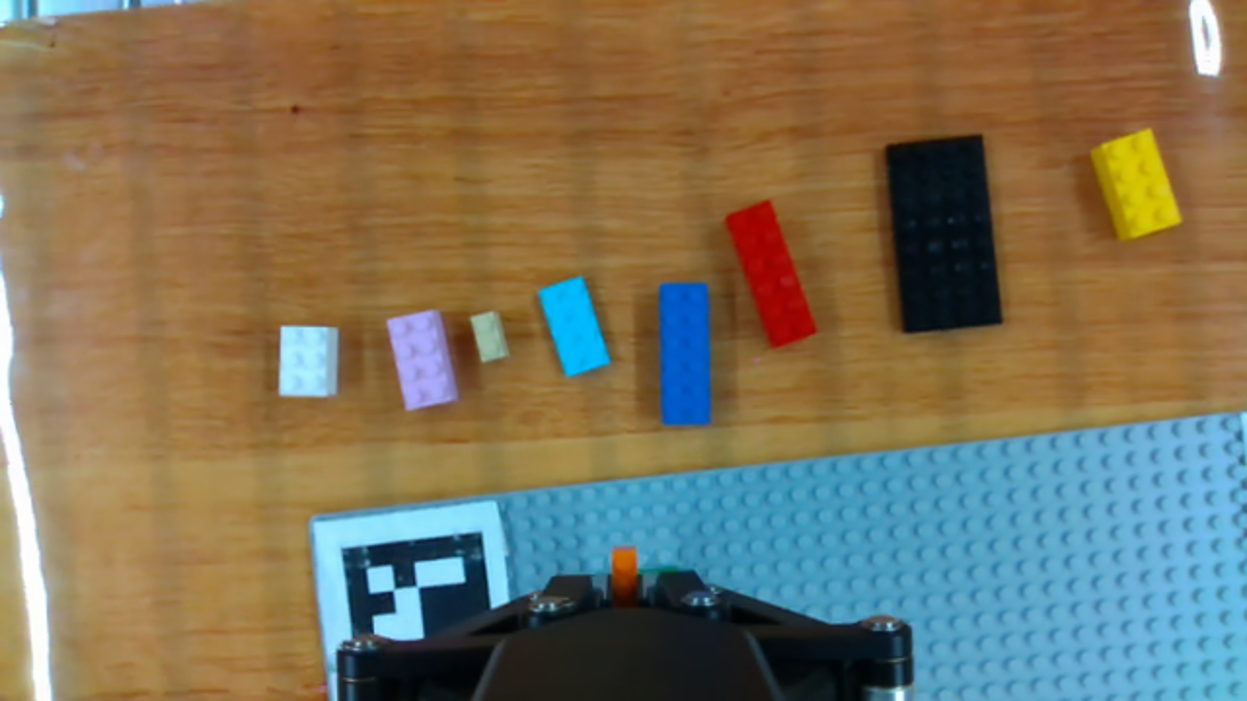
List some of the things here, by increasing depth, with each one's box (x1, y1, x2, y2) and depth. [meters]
1. yellow lego brick: [1091, 129, 1181, 240], 0.288 m
2. red lego brick: [727, 201, 816, 349], 0.296 m
3. black lego brick: [887, 136, 1003, 333], 0.297 m
4. light blue lego brick: [499, 415, 1247, 701], 0.297 m
5. blue lego brick: [659, 282, 711, 426], 0.298 m
6. white lego brick: [472, 312, 509, 362], 0.301 m
7. pink lego brick: [388, 310, 458, 411], 0.302 m
8. white lego brick: [279, 327, 339, 397], 0.304 m
9. blue lego brick: [540, 277, 610, 378], 0.305 m

